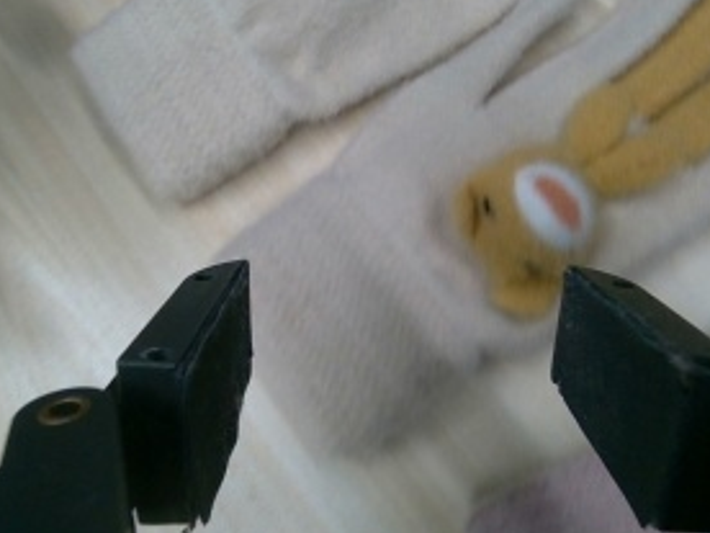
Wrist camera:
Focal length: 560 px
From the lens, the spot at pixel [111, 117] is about 0.201 m away.
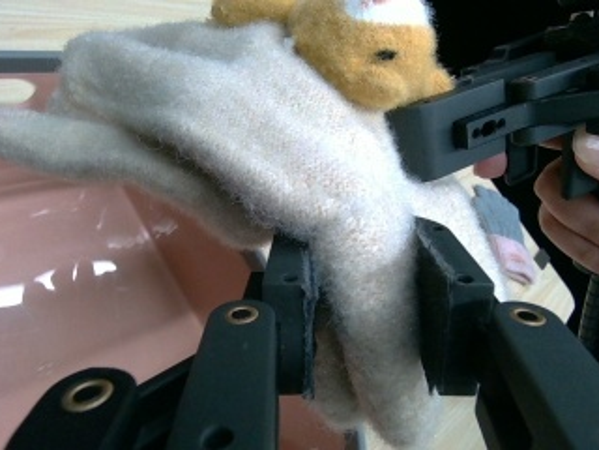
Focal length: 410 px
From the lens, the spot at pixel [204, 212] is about 0.101 m away.
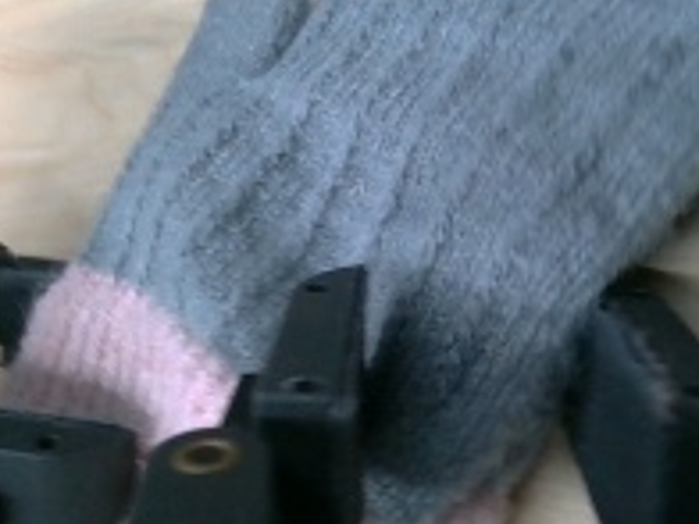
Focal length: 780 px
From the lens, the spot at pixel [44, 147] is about 0.242 m away.
